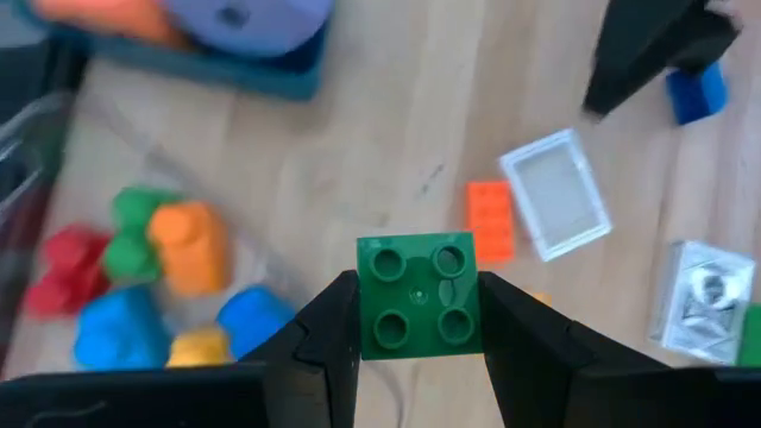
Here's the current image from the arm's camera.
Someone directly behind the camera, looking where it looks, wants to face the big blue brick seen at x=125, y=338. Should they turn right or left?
left
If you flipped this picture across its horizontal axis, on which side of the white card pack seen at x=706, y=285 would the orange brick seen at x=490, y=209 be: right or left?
left
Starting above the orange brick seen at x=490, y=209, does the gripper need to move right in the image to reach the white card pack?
yes
